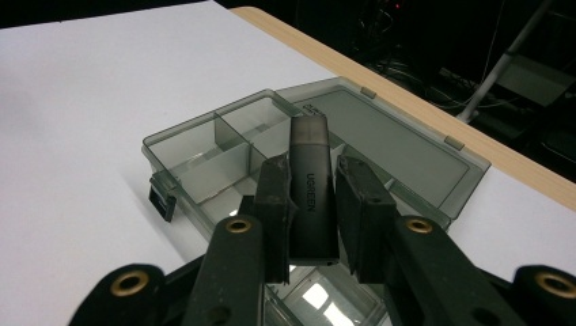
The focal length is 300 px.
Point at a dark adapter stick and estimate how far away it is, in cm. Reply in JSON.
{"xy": [313, 230], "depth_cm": 8.6}
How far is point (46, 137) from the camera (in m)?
0.261
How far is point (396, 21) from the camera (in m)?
1.715
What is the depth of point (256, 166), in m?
0.243
